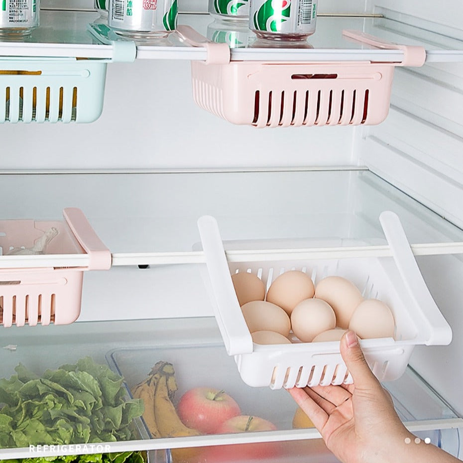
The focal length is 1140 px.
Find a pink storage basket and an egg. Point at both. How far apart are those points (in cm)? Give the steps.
Pink storage basket: pixel (297, 87), depth ≈ 106.8 cm
Egg: pixel (290, 289), depth ≈ 116.0 cm
Difference in the image plane ≈ 19.4 cm
Depth difference = 116.0 - 106.8 = 9.2 cm
Straight-line distance = √(difference in the image plane² + depth difference²) = √(19.4² + 9.2²) = 21.5 cm
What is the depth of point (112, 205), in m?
1.17
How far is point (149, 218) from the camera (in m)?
1.16
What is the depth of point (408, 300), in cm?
112.9
